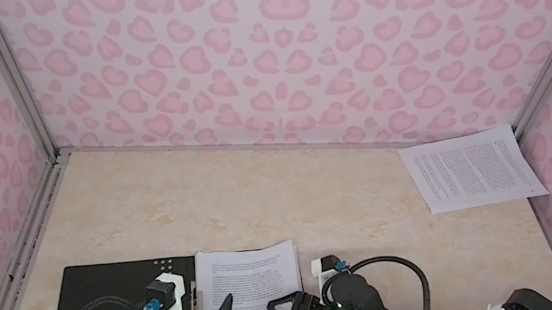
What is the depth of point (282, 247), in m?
1.013
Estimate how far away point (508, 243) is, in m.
1.053
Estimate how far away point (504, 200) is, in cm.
113.5
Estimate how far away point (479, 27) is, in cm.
102.3
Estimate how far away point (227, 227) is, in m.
1.081
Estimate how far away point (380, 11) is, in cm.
99.8
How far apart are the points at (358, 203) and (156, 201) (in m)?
0.472
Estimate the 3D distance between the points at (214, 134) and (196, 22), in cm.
30.8
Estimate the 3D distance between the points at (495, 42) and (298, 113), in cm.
46.0
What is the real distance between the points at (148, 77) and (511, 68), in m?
0.827
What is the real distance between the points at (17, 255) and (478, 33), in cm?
112.6
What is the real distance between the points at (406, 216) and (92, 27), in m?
0.799
